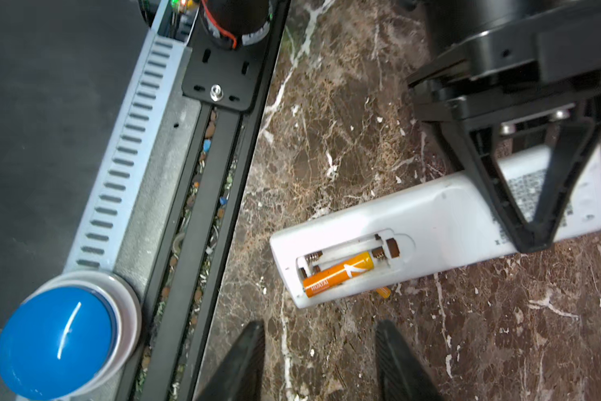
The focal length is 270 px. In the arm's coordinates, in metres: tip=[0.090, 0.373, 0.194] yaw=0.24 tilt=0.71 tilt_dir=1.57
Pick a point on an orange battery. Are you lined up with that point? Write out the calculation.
Orange battery: at (328, 278)
Spot straight below the gripper: (290, 297)
Gap right in the picture ≈ 0.021 m
Gap up in the picture ≈ 0.011 m
Picture right, in the arm's axes = (cos(yaw), sin(yaw)) = (cos(0.24), sin(0.24)) = (0.971, 0.238)
Picture up, in the arm's axes = (-sin(yaw), cos(yaw)) = (-0.238, 0.971)
Move = gap right · picture right + gap up · picture up = 0.021 · (0.971, 0.238) + 0.011 · (-0.238, 0.971) = (0.018, 0.016) m
Goal = tip + move = (0.090, 0.373) + (0.018, 0.016) = (0.108, 0.389) m
Distance to move = √(0.018² + 0.016²) = 0.024 m
Lined up (within 0.02 m)? 0.024 ≥ 0.02, so no
